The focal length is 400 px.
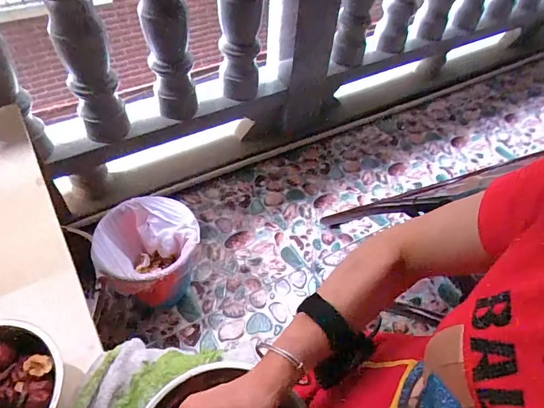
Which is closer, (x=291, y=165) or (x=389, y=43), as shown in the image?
(x=291, y=165)

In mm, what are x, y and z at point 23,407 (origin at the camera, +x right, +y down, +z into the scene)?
(-252, 207, 404)

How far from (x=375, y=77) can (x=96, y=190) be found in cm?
107.8

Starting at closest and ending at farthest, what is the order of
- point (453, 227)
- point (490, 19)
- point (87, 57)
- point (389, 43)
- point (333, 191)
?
point (453, 227)
point (87, 57)
point (333, 191)
point (389, 43)
point (490, 19)

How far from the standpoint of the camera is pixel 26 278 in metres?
1.11

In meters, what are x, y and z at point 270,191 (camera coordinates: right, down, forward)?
(-0.004, -0.038, 1.237)

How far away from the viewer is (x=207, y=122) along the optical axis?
1142 millimetres

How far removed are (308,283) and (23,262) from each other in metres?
0.77

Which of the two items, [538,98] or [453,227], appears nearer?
[453,227]

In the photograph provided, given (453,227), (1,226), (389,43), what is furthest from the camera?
(389,43)

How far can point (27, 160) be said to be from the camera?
92.4cm

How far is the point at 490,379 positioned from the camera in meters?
0.24

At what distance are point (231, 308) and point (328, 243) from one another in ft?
1.08

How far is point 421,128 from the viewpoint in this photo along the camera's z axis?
5.116ft

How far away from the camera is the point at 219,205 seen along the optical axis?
3.884 feet

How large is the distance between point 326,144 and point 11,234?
3.260 feet

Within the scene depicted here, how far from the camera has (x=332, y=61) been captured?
1.36 meters

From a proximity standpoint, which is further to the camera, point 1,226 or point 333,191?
point 333,191

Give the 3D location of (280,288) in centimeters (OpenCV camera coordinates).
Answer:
(2.2, 21.5, 101.4)

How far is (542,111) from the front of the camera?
5.384 feet

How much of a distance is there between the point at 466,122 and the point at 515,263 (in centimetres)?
156.5

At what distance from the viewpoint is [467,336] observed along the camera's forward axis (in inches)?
10.22

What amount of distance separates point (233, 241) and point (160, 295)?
30.4 cm
